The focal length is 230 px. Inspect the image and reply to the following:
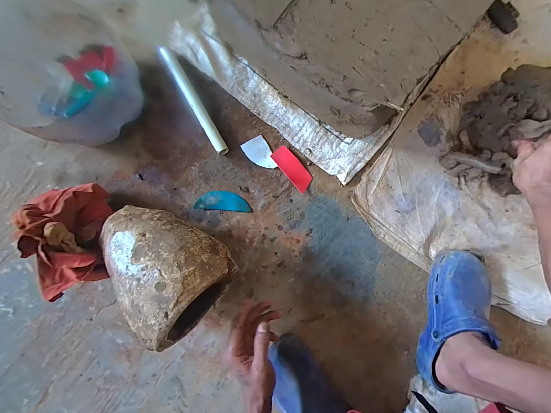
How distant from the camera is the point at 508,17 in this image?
523mm

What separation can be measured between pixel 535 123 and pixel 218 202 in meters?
0.62

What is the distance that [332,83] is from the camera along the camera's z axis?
0.36 meters

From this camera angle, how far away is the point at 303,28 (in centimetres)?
33.5

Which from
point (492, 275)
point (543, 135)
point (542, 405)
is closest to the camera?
point (542, 405)

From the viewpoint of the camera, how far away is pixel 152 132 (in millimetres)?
515

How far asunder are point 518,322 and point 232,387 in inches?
24.55

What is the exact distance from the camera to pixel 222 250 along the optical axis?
0.41 m

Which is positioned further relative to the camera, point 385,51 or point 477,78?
point 477,78

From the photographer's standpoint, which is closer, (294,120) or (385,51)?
(385,51)

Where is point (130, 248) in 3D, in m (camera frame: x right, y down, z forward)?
(-0.228, 0.066, 0.367)

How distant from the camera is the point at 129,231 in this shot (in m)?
0.38

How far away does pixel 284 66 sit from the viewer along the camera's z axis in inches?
16.23

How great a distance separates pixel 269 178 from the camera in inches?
20.49

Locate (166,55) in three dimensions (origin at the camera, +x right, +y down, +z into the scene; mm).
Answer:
(-239, -330, 512)

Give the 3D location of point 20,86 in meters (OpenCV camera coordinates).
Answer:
(-0.514, -0.242, 0.472)

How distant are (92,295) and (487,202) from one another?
2.892ft

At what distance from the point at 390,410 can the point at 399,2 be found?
716 mm

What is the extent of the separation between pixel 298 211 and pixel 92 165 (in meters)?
0.46

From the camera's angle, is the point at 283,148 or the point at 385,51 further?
the point at 283,148

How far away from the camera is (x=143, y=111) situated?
50.3 centimetres

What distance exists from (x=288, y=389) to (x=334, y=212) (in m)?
0.35

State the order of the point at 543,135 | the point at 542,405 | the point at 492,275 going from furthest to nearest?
the point at 492,275 > the point at 543,135 > the point at 542,405
